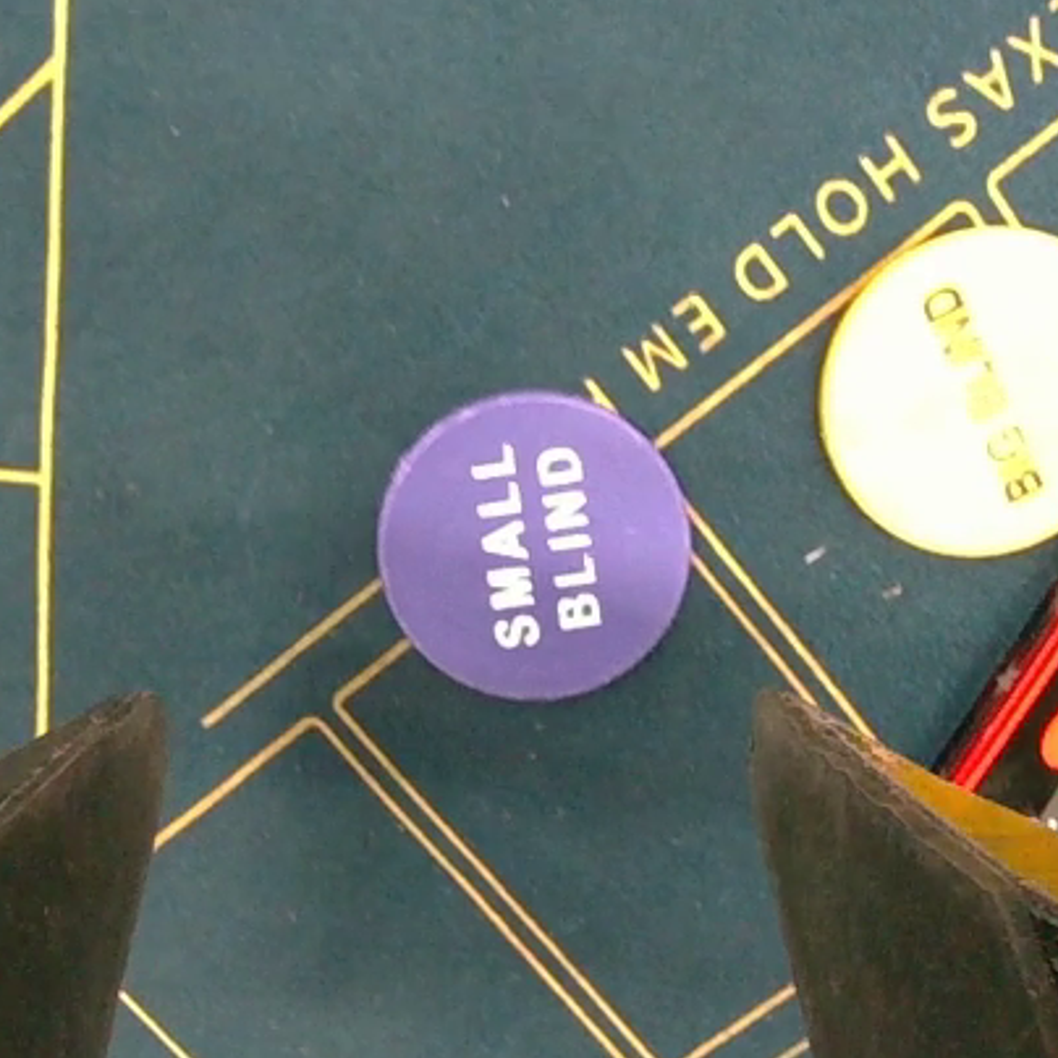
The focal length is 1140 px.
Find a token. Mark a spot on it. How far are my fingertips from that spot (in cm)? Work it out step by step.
Where the fingertips would meet: at (449, 783), depth ~ 14.8 cm
Token: at (530, 538), depth ~ 17.3 cm
Forward = object depth - fingertip depth = 17.3 - 14.8 = 2.5 cm
Right of the fingertips ~ 1.2 cm
Down from the fingertips ~ -3.3 cm
Straight-line distance = sqrt(forward**2 + right**2 + down**2) = sqrt(2.5**2 + 1.2**2 + (-3.3)**2) = 4.3 cm
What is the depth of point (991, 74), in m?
0.16
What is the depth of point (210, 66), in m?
0.16
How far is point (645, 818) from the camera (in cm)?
18.7
